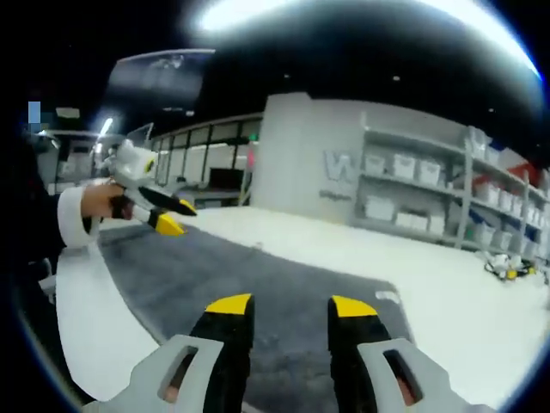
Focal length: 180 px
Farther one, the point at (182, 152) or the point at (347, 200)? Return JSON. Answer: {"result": "point at (182, 152)"}
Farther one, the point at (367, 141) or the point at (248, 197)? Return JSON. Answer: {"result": "point at (248, 197)"}
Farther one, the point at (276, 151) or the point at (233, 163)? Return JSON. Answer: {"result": "point at (233, 163)"}
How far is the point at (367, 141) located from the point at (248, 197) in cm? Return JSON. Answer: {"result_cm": 212}
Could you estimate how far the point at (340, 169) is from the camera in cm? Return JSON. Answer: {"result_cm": 265}
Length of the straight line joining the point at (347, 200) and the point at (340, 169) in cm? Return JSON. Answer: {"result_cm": 47}
